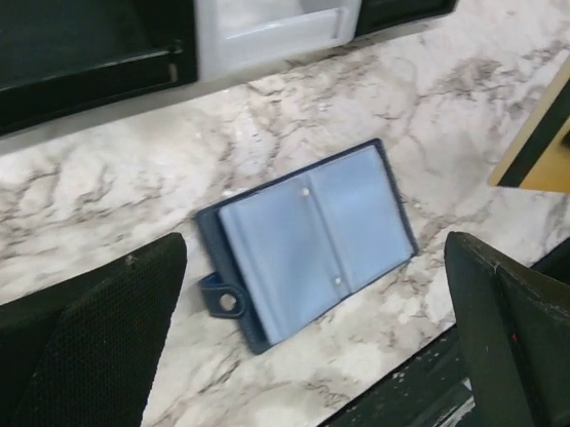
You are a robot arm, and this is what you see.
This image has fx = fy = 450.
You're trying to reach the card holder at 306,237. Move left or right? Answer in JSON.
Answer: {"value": "left"}
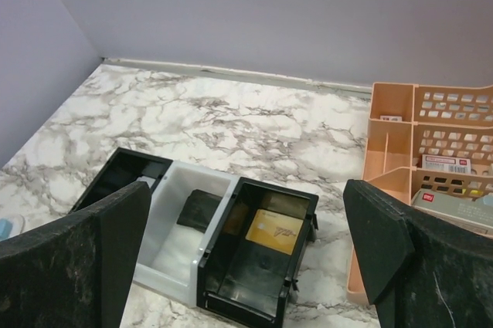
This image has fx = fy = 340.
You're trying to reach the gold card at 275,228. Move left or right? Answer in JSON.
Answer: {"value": "right"}
